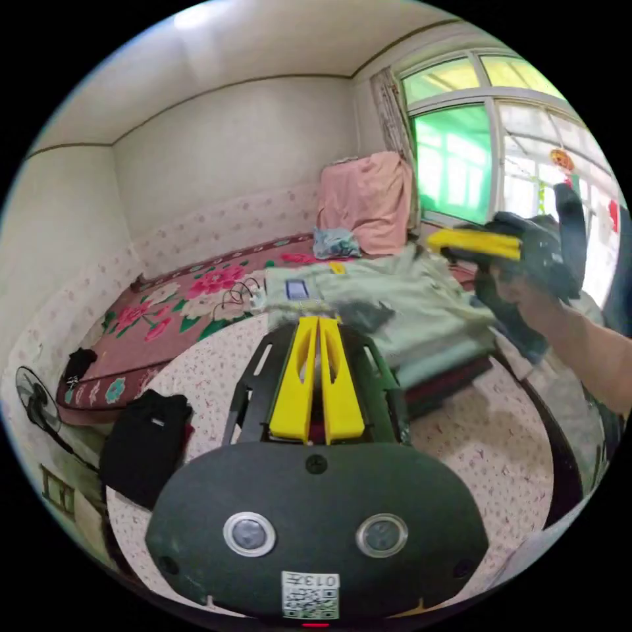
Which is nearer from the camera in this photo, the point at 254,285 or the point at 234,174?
the point at 254,285

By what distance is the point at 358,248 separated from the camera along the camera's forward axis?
1312 mm

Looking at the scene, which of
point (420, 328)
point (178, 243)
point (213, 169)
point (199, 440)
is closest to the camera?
point (420, 328)

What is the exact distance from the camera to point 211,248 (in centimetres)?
187.1

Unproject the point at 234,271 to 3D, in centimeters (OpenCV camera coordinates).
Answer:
(-69.7, -40.5, 140.5)

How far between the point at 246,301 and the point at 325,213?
1368mm

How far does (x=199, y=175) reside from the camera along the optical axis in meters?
1.380

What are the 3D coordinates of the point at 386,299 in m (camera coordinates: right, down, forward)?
(0.095, -0.029, 0.246)

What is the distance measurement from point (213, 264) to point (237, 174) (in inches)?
40.62

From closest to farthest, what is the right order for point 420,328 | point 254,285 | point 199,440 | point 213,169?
point 420,328, point 199,440, point 254,285, point 213,169

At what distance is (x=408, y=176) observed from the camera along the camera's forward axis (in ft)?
3.466

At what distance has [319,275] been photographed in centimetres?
29.5

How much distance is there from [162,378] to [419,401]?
2.443 feet

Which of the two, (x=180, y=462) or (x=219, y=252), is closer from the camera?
(x=180, y=462)

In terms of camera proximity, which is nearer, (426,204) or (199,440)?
(199,440)

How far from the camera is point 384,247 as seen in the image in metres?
1.322

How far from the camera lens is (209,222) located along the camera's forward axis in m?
1.711

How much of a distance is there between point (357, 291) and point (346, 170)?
150.7cm

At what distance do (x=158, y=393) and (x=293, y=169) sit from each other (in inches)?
87.57

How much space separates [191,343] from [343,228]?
144.0cm

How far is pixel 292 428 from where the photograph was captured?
62mm

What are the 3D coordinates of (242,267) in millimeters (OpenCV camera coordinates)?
(-641, -447, 1450)

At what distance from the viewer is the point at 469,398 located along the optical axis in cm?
34.3
